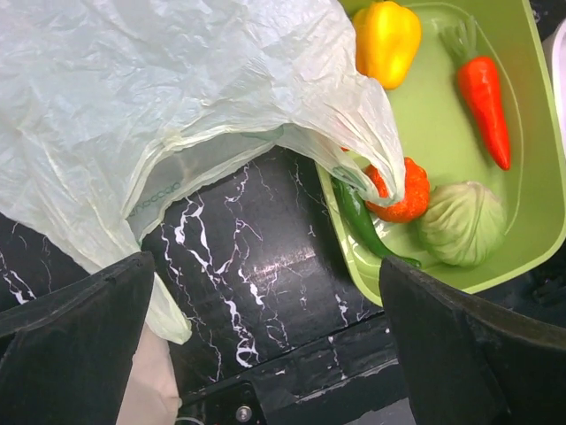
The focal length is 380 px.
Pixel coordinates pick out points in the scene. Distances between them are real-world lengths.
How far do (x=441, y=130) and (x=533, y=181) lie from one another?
12.6cm

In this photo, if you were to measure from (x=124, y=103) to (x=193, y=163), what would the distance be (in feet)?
0.472

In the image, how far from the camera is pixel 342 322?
1.609 feet

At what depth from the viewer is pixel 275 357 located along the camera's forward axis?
1.569ft

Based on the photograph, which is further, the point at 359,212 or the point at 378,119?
the point at 359,212

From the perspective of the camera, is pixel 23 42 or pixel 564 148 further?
pixel 564 148

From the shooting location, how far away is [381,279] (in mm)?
152

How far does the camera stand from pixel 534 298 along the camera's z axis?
53.1 cm

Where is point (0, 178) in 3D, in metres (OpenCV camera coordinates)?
(-0.231, -0.028, 0.302)

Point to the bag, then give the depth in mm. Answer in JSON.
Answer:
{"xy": [124, 88], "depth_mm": 308}

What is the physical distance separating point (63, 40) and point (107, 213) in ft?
0.451

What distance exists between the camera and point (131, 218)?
433 millimetres

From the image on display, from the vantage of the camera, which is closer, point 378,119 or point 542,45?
point 378,119

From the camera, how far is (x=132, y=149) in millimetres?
311

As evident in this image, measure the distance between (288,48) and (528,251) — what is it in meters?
0.372

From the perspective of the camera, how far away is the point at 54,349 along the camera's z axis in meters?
0.080

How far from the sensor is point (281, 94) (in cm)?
29.8

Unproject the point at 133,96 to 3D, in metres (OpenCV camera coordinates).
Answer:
(-0.123, -0.095, 0.311)
